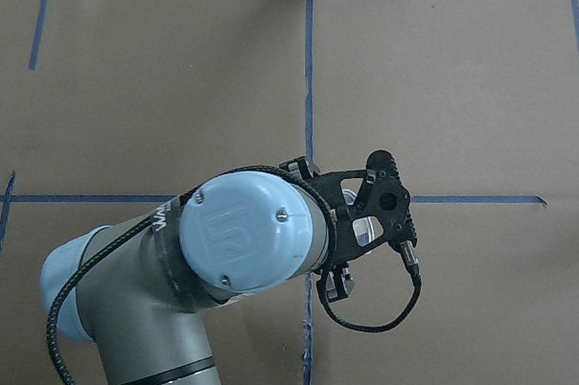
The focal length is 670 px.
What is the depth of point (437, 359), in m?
0.82
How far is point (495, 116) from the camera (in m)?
0.94
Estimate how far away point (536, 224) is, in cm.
89.0
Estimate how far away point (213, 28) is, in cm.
99.2
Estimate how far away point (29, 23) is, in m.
0.99
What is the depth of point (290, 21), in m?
1.00
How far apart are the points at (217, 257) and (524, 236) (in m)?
0.57
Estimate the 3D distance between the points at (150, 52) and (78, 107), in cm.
13.5
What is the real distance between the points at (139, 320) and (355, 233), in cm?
19.2
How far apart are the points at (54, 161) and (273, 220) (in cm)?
61.4
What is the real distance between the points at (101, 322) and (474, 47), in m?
0.74
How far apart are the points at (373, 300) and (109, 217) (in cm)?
36.4
